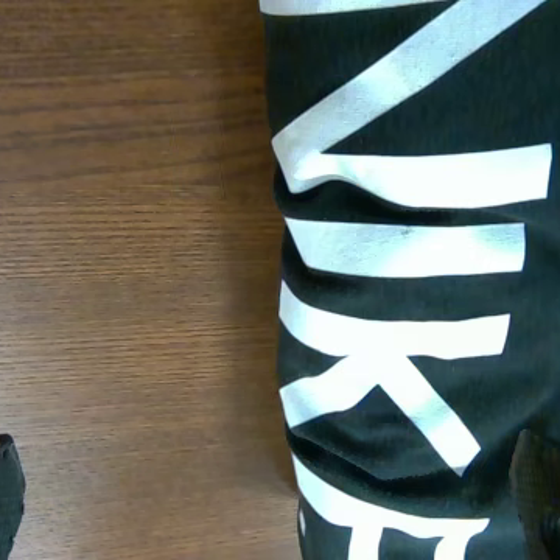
Question: How far ahead of the fingertips, in the direction they point, is the garment seen at (520,139) in cm? Answer in JSON.
Answer: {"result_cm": 6}

Question: In the wrist camera image, what side-to-side and up-down translation aligns the tool tip with the garment seen at (520,139) in cm? Answer in JSON. Positive means right and up.
Answer: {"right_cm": 6, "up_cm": 5}

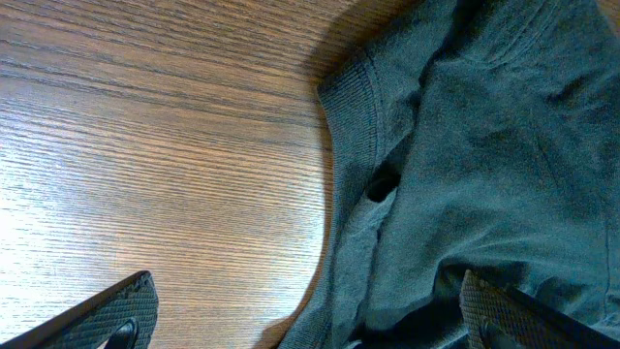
Question: How far ahead of the fingertips, in the direction they point, is the garment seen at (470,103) in cm? Answer in JSON.
Answer: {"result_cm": 8}

Question: In the wrist camera image, what side-to-side and up-down translation aligns the tool tip with the garment in cm? Answer in JSON. Use signs: + is right and up.
Answer: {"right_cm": 8, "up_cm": 4}

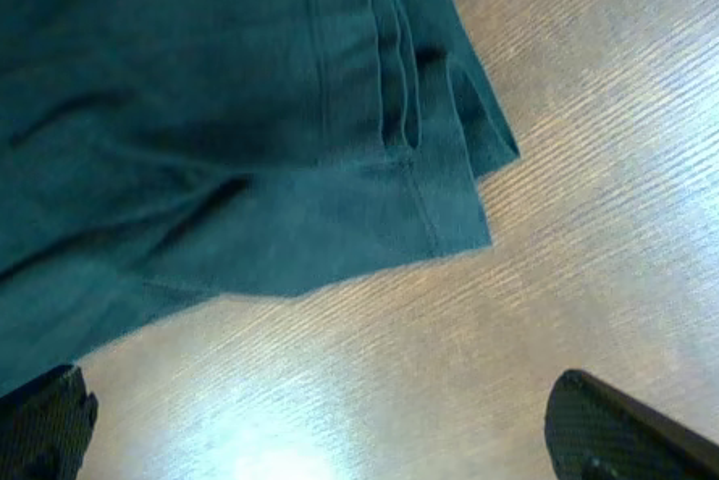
Question: How far ahead of the fingertips, in the direction they point, is the fabric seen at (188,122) in cm? Answer in JSON.
Answer: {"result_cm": 14}

Question: In the wrist camera image, what side-to-side and up-down translation aligns the tool tip with the fabric in cm? Answer in JSON. Positive means right and up.
Answer: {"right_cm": -6, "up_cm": 1}

